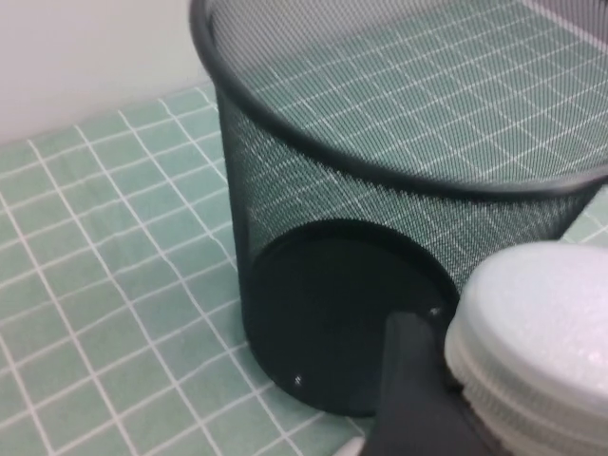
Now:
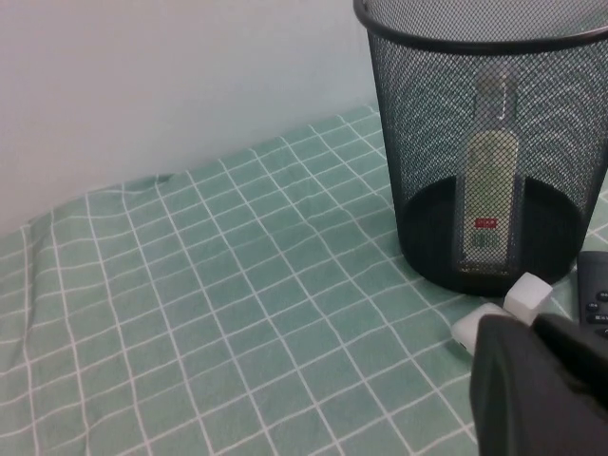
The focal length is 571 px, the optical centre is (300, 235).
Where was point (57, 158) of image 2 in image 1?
out of view
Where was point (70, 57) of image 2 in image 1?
out of view
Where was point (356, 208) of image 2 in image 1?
[185, 260]
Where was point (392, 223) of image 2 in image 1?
[234, 288]
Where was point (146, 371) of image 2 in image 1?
out of view
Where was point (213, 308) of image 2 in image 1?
out of view
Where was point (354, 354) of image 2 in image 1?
out of view
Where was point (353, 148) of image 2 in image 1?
[182, 157]
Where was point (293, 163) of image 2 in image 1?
[94, 174]
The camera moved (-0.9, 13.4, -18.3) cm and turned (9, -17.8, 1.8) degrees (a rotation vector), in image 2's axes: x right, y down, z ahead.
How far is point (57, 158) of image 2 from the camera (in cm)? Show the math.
Match in image 1: out of view, so can't triangulate
Depth ≈ 74.7 cm
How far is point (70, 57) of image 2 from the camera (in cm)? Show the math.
Match in image 1: out of view, so can't triangulate
Depth ≈ 68.0 cm
